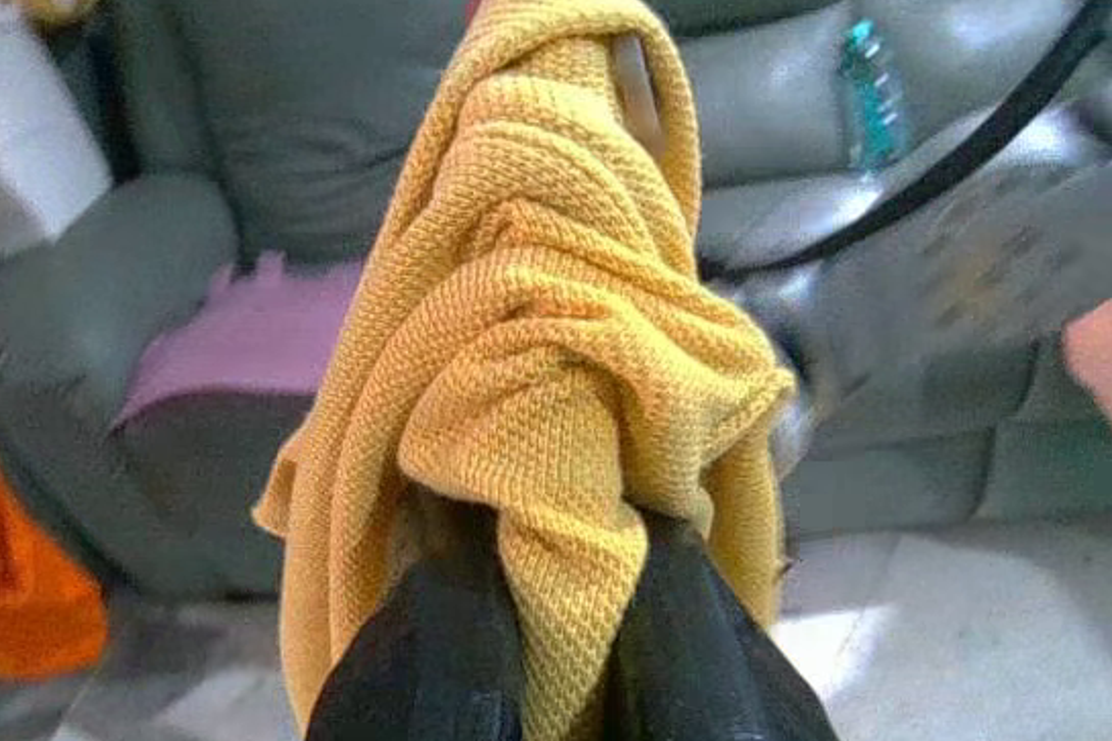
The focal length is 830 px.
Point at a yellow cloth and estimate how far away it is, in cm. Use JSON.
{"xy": [539, 364], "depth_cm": 7.6}
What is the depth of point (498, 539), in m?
0.073
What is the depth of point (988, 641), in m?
0.998
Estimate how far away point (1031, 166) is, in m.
0.203
